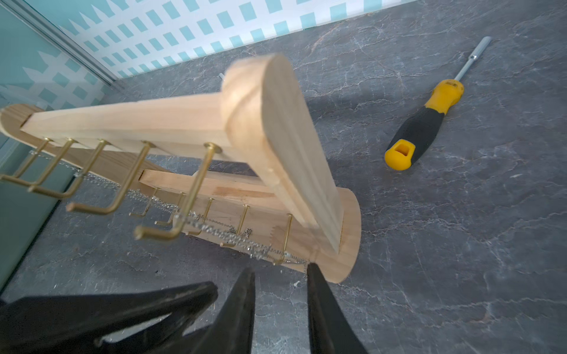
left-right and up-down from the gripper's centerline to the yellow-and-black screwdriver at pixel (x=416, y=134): 5.3 inches to the right / 1.2 inches up
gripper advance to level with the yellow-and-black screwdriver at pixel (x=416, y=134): 5.1 inches
